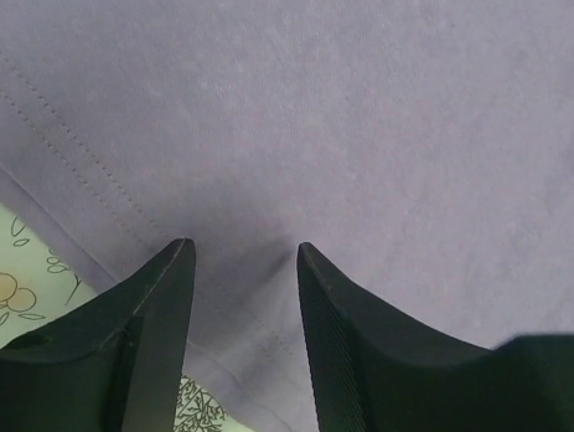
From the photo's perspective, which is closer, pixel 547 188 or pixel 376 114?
pixel 376 114

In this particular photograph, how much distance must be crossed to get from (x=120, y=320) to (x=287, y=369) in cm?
10.9

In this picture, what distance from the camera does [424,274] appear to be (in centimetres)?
18.3

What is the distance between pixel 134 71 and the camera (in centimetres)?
12.6

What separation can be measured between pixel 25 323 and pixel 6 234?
0.099 ft

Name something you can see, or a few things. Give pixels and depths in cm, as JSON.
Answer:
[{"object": "lavender cloth", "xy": [331, 75], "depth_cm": 14.3}]

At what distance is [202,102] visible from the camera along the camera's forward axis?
0.135 m

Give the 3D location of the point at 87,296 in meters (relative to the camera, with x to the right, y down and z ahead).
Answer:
(-0.062, 0.025, 0.147)

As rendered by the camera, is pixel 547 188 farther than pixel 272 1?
Yes

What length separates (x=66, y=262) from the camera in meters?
0.141

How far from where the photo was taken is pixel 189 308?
142 millimetres

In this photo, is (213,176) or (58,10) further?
(213,176)

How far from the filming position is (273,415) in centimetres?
18.7

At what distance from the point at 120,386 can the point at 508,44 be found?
0.150m

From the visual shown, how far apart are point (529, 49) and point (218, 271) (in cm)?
12.3

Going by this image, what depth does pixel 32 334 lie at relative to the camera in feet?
0.244

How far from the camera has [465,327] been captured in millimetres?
199

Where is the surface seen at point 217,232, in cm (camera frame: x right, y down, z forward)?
(-2.2, 0.5, 15.1)
